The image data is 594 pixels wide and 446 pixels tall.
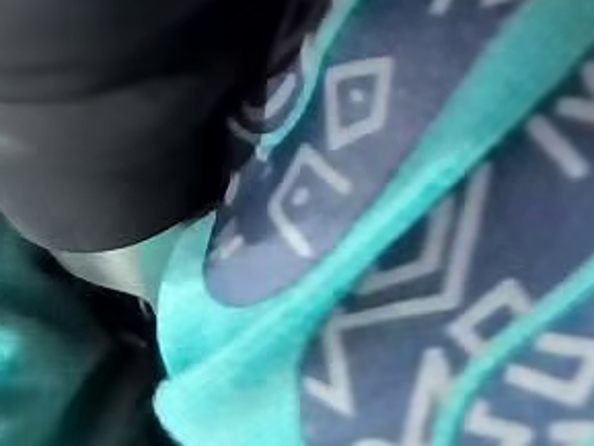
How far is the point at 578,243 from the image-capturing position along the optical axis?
52mm

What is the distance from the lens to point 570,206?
2.05 inches

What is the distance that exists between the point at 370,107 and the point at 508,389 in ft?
0.093

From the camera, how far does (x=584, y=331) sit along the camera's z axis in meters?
0.052

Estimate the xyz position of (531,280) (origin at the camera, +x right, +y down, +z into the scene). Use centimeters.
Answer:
(2.1, 0.5, 5.4)

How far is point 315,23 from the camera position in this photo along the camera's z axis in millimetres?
60

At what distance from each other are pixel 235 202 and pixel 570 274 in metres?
0.034

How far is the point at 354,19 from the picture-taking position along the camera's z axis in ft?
0.187

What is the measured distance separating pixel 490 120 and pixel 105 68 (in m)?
0.037

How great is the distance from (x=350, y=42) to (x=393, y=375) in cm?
3.2

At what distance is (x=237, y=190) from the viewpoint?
0.066m

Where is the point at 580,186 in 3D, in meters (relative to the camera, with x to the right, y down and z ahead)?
(0.024, -0.003, 0.051)

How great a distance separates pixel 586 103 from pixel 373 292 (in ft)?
0.083

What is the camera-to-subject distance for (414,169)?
55 mm

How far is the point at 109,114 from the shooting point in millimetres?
64

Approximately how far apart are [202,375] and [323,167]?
26 millimetres

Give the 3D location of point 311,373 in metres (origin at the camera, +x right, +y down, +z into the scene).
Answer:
(0.002, 0.015, 0.063)

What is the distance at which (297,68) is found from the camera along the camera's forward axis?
0.201ft
